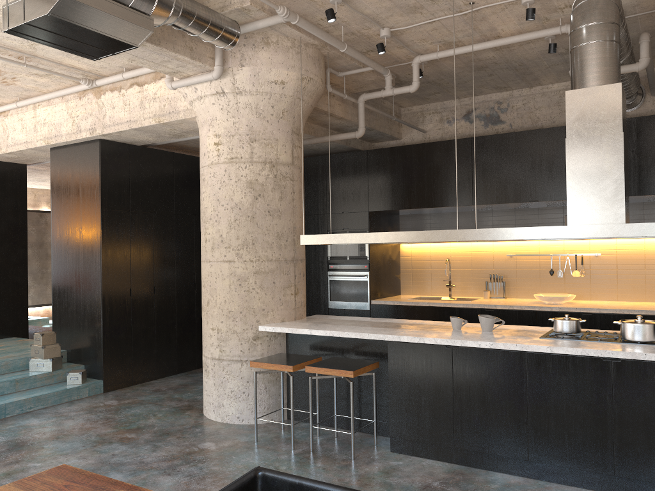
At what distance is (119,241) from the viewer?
6.94 meters

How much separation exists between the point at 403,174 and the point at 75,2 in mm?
4896

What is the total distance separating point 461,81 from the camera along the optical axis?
7.32 meters

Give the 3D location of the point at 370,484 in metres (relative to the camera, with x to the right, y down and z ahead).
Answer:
(0.30, 1.67, 3.96)

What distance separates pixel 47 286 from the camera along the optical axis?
15.1m

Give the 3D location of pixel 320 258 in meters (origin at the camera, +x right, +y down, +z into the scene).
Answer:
(-0.11, 0.19, 8.20)

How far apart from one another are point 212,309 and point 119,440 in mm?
1414

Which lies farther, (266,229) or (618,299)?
(618,299)

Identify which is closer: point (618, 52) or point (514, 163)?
point (618, 52)

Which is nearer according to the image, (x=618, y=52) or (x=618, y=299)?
(x=618, y=52)

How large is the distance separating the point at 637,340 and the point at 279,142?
349 centimetres

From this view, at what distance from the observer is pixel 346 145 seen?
27.0 feet

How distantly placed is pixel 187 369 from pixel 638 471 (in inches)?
227

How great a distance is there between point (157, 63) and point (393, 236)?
2.58 m

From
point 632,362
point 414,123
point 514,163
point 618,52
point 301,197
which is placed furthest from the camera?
point 414,123

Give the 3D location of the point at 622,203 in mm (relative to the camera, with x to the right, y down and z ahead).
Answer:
(2059, -292, 3956)

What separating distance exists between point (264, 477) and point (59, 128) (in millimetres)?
5988

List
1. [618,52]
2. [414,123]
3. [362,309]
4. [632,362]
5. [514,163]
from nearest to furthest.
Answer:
[632,362]
[618,52]
[514,163]
[362,309]
[414,123]

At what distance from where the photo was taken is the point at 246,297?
5.41 meters

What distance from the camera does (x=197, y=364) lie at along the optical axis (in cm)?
800

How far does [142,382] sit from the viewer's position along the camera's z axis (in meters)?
7.19

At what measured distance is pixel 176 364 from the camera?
7672 mm

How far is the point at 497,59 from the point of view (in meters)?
6.49
